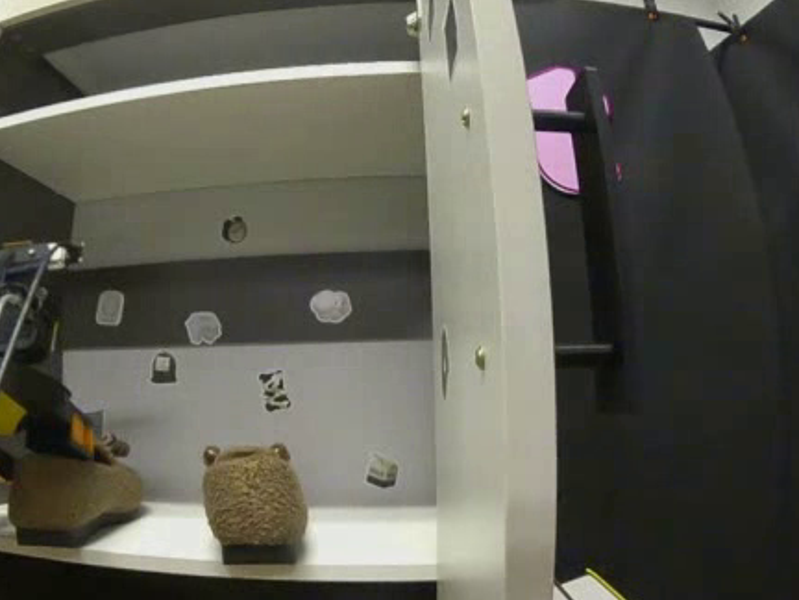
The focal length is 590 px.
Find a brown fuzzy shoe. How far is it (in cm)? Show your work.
Position in the image: (258, 515)
Edges: (206, 505), (304, 502)
Apparent span = sqrt((304 - 206)^2 + (505 - 502)^2) = 98 px
Physical span: about 6.9 cm
Depth = focal length * physical span / apparent span = 590 * 6.9 / 98 = 41.5 cm
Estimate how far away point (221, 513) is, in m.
0.39
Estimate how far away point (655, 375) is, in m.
0.77
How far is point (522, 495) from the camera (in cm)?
14.4
